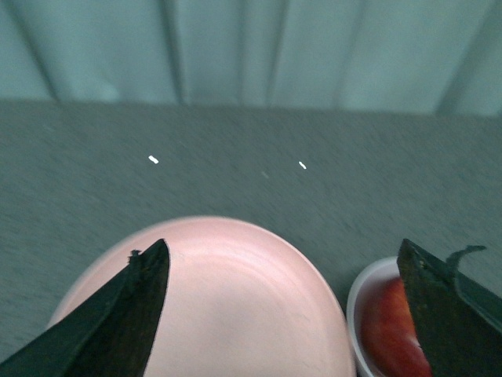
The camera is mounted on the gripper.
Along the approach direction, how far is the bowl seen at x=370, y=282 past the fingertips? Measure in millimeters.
109 mm
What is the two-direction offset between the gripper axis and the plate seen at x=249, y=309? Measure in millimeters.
Left 11 mm; down 157 mm
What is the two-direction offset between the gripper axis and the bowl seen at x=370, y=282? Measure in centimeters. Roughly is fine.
Right 9 cm; down 13 cm
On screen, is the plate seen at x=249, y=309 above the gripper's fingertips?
No
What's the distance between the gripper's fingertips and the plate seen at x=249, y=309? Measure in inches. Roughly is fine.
7 in
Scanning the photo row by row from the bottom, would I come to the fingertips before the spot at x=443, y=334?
No
